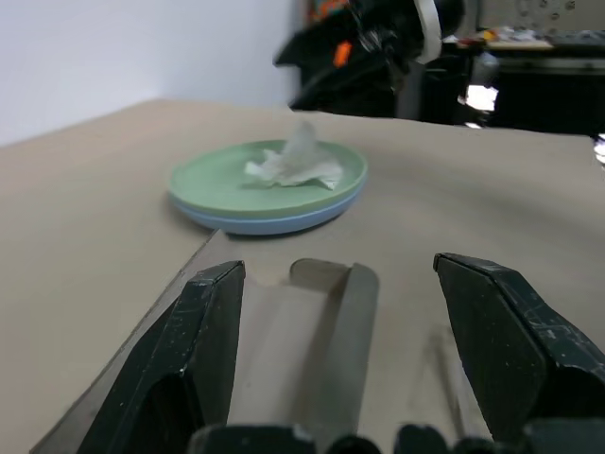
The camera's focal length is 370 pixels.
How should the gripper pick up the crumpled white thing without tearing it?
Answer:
Pinch it lightly near the top and lift it slowly straight up.
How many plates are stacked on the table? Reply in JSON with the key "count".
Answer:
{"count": 2}
The spot at [494, 415] is how far from the camera? In millimeters, please. Tell me briefly.
Answer:
It's 74 millimeters away.
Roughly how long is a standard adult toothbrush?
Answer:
About 19 cm
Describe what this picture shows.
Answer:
A gripper's two dark fingers reach over a pale table with a grey, flat-sided object between them, while stacked green and blue plates holding a crumpled white tissue sit behind it and another dark robotic device is blurred at the top.
the light blue plate near [269, 223] vs the spot at [282, 289], which is further away
Tell me briefly.
Answer:
My answer is the light blue plate near [269, 223].
